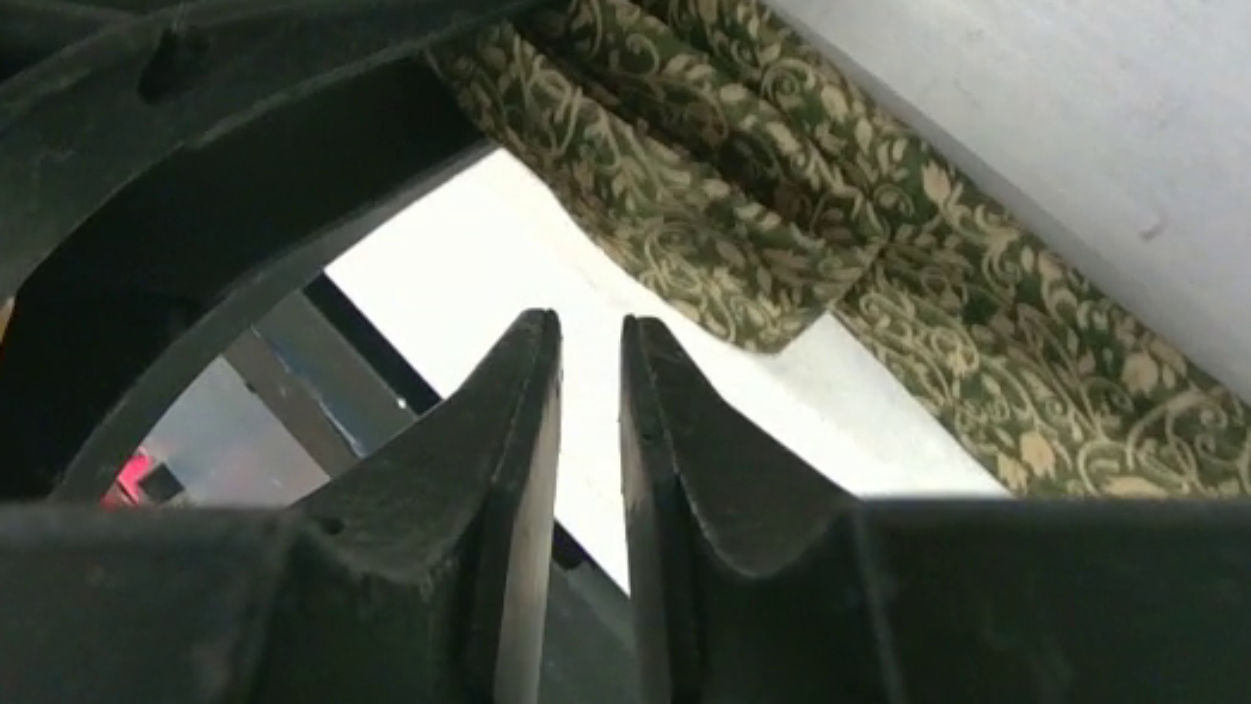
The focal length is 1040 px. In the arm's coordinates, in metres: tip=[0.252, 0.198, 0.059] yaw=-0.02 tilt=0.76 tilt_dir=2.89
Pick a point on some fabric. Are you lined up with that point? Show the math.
Fabric: pixel (760, 194)
Spot straight below the gripper: (775, 182)
Gap right in the picture ≈ 0.007 m
Gap up in the picture ≈ 0.011 m
Picture right, in the arm's axes = (cos(yaw), sin(yaw)) = (cos(-0.02), sin(-0.02)) = (1.000, -0.020)
Picture up, in the arm's axes = (-sin(yaw), cos(yaw)) = (0.020, 1.000)
Move = gap right × picture right + gap up × picture up = 0.007 × (1.000, -0.020) + 0.011 × (0.020, 1.000) = (0.007, 0.011) m
Goal = tip + move = (0.252, 0.198) + (0.007, 0.011) = (0.259, 0.209) m
Length of the move = √(0.007² + 0.011²) = 0.013 m
Lined up (within 0.02 m)? 0.013 < 0.02, so yes
